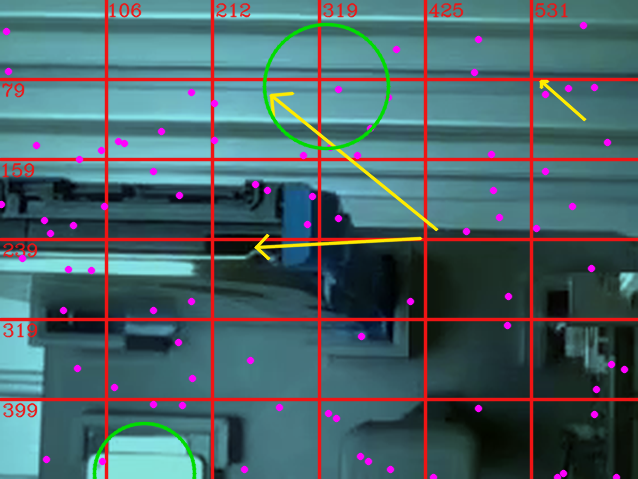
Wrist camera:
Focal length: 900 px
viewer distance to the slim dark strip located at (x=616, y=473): 233 millimeters.
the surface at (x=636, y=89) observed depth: 320 millimeters.
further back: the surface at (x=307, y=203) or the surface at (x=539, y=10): The surface at (x=539, y=10).
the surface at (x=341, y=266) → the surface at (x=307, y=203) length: 21 millimeters.
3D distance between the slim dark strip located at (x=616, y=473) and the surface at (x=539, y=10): 178 millimeters.
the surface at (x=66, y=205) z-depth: 188 millimeters.
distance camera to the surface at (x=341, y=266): 183 millimeters.
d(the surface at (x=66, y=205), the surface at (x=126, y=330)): 138 millimeters.
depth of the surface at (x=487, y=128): 329 millimeters.
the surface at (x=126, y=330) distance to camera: 320 millimeters.
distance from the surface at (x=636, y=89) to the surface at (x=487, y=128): 57 millimeters.
